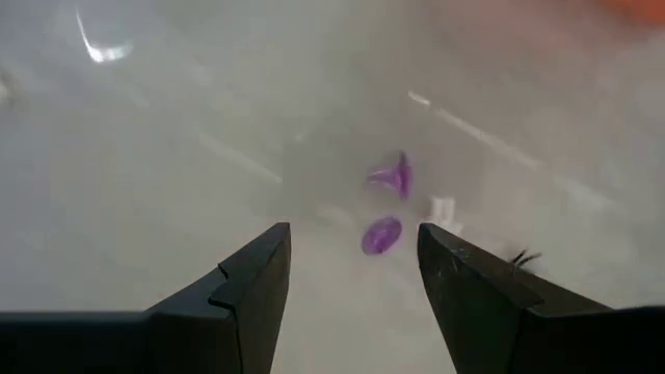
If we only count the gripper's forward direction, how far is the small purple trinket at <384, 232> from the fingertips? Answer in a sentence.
Only counting the approach direction, the small purple trinket at <384, 232> is forward of the fingertip plane by 6.4 cm.
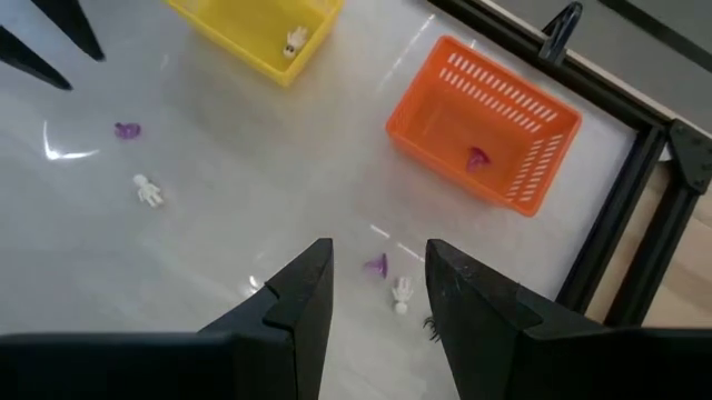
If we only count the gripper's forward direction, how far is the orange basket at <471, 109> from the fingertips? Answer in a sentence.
Only counting the approach direction, the orange basket at <471, 109> is forward of the fingertip plane by 29.5 cm.
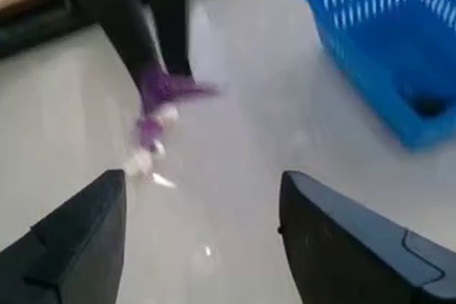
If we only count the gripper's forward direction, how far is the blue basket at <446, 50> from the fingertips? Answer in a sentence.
Only counting the approach direction, the blue basket is forward of the fingertip plane by 25.9 cm.
